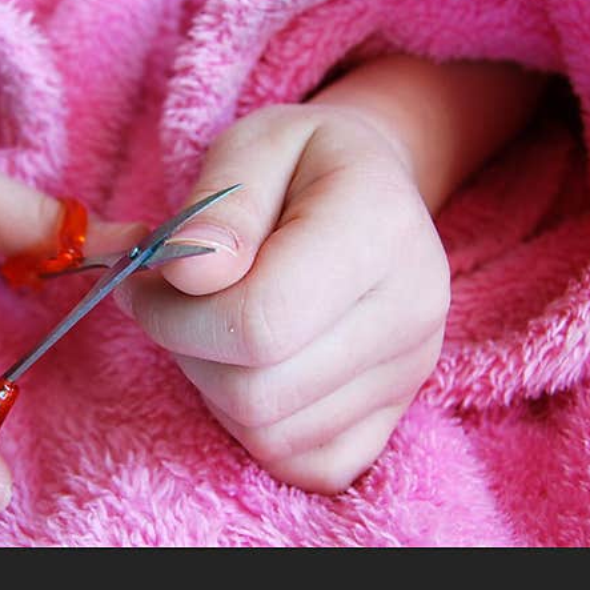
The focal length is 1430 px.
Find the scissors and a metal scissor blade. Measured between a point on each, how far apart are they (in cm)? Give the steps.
Scissors: at (7, 384), depth ~ 26.5 cm
Metal scissor blade: at (113, 280), depth ~ 24.7 cm
Difference across the image ~ 2.8 cm
Depth difference = 26.5 - 24.7 = 1.8 cm
Distance = sqrt(difference across the image**2 + depth difference**2) = sqrt(2.8**2 + 1.8**2) = 3.3 cm
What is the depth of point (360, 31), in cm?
32.4
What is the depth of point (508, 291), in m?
0.315
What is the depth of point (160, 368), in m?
0.304
